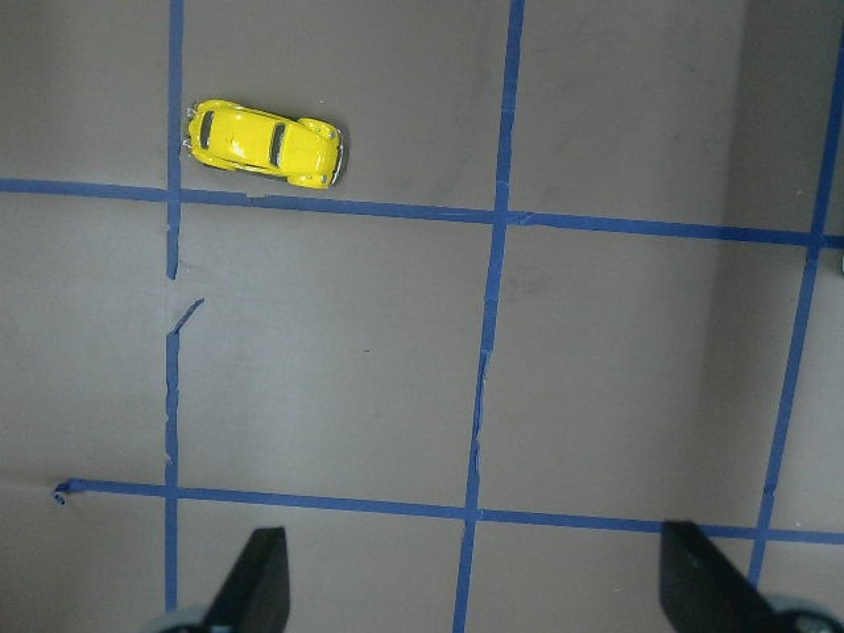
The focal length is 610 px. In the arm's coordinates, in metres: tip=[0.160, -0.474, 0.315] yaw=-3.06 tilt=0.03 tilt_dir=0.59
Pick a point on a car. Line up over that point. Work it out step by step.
Car: at (230, 135)
Where the gripper would land: (451, 347)
Error right in the image ~ -0.152 m
Error up in the image ~ 0.157 m
Image right, in the arm's axes = (cos(yaw), sin(yaw)) = (cos(-3.06), sin(-3.06)) = (-0.997, -0.082)
Image up, in the arm's axes = (-sin(yaw), cos(yaw)) = (0.082, -0.997)
Move = error right * image right + error up * image up = -0.152 * (-0.997, -0.082) + 0.157 * (0.082, -0.997) = (0.164, -0.144) m
Goal = tip + move = (0.160, -0.474) + (0.164, -0.144) = (0.324, -0.618) m
Distance to move = sqrt(0.164**2 + (-0.144)**2) = 0.218 m
Lined up before the move (within 0.02 m)? 0.218 >= 0.02, so no
